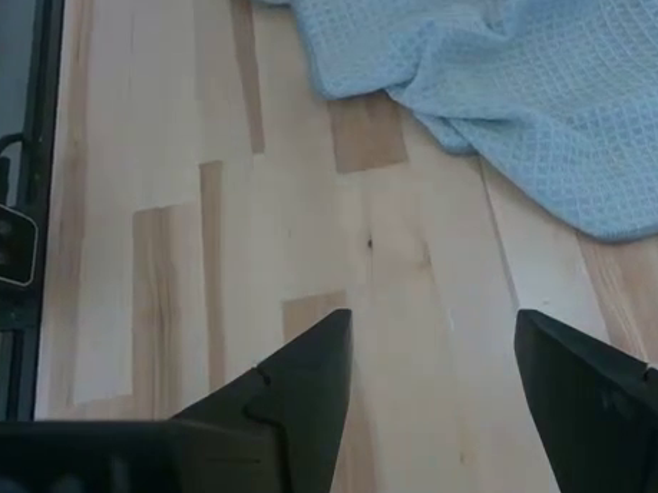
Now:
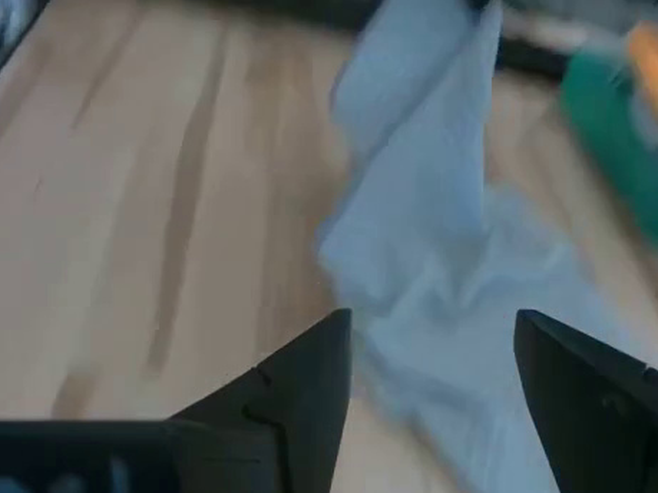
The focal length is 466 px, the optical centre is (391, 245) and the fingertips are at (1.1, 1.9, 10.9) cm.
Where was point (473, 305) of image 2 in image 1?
[521, 34]
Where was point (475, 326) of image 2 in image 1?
[529, 56]
